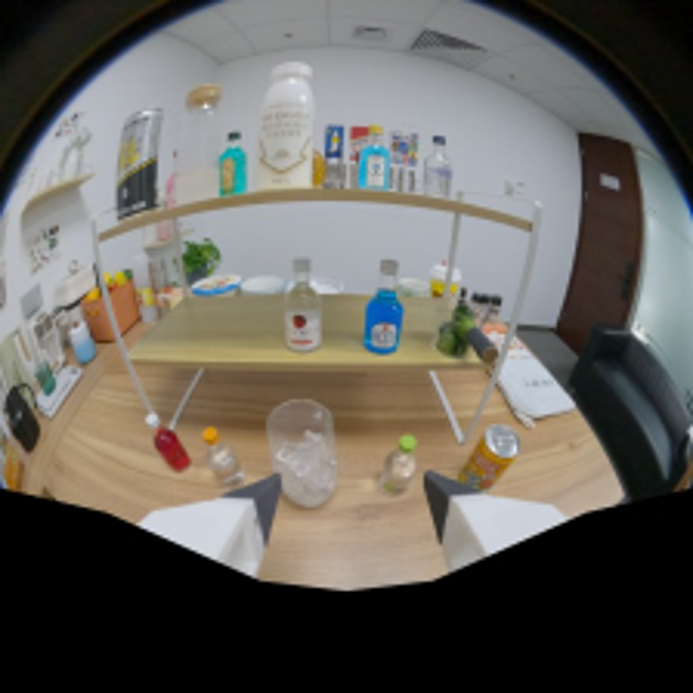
sensor-to-point at (502,354) distance: 0.28 metres
the green-capped bottle at (400,462) distance to camera: 0.27 metres
the green-capped bottle at (400,462) / the point at (484,357) distance: 0.14 metres
the point at (484,357) observed depth: 0.23 metres
lens-to-orange can at (490,459) distance: 0.26 metres
